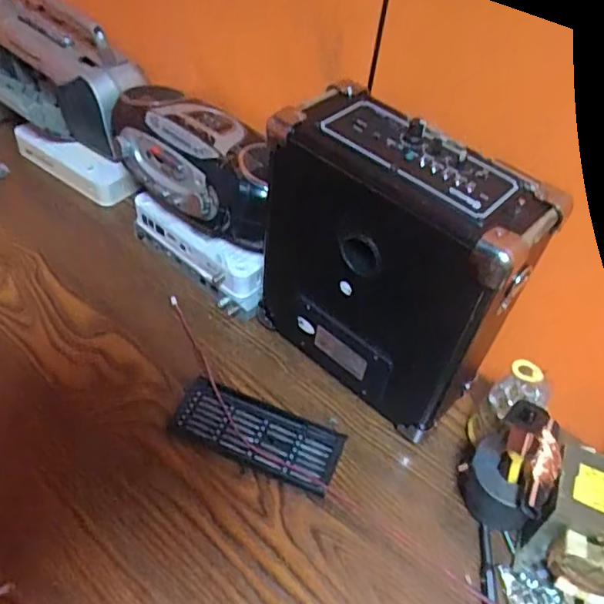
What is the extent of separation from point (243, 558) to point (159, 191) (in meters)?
0.36

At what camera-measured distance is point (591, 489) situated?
0.44 m

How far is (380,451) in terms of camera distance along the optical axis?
1.766 ft

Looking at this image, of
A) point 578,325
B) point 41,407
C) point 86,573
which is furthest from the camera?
point 41,407

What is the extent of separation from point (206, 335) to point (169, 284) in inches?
3.08

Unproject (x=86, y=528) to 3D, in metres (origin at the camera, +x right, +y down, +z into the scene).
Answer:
(-0.178, 0.187, 0.478)

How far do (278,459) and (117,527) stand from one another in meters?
0.14

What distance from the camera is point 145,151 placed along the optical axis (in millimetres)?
580

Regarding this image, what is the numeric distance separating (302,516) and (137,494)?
14.1cm

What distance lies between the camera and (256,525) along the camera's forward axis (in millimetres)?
482

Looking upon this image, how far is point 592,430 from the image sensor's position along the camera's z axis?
0.50m

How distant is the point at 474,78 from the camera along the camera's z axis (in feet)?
1.79

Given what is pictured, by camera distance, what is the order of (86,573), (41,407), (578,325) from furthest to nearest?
(41,407), (578,325), (86,573)

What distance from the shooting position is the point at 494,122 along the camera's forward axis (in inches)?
23.75

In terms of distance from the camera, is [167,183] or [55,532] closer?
[55,532]

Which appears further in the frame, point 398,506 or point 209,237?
point 209,237

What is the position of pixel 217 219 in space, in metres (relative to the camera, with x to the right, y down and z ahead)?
(-0.083, -0.082, 0.570)

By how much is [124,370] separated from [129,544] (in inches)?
6.93

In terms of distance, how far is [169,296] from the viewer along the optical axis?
2.056 feet

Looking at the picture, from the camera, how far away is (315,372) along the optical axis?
564mm

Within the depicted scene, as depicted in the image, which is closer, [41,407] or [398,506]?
[398,506]

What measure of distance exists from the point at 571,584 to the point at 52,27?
844mm

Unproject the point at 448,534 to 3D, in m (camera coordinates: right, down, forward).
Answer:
(0.124, 0.196, 0.487)
